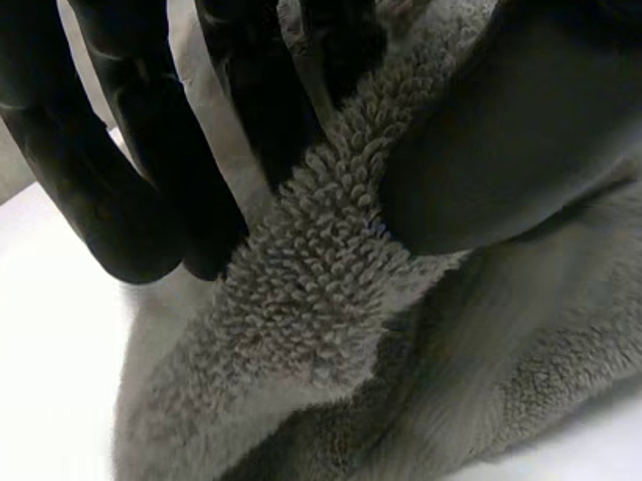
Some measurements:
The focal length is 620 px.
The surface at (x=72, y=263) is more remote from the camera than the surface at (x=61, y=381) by 13 centimetres.
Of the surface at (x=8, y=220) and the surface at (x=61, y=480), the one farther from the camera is the surface at (x=8, y=220).
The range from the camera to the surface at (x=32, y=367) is 37 centimetres.
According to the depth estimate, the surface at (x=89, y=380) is 34 centimetres from the camera.
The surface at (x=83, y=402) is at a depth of 32 centimetres.
